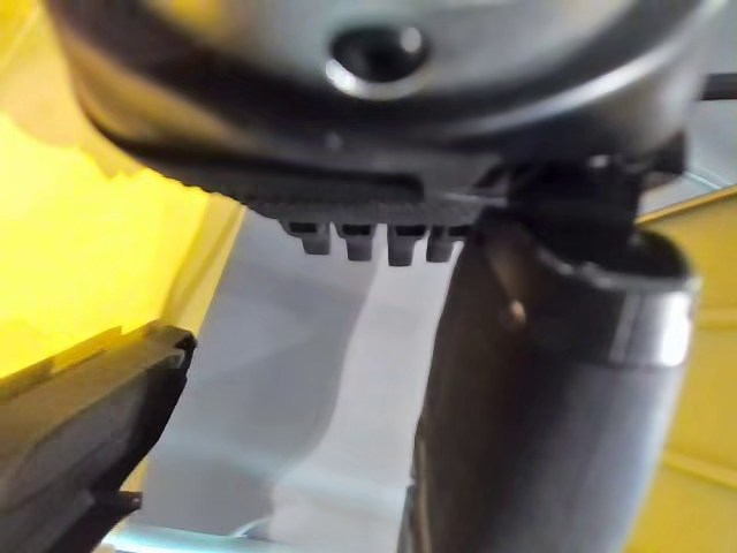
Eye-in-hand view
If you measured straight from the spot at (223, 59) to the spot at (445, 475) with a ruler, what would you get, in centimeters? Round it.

7

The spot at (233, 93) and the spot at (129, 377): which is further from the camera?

spot at (129, 377)

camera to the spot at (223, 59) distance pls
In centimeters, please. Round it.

4

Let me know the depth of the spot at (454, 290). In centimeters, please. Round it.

6

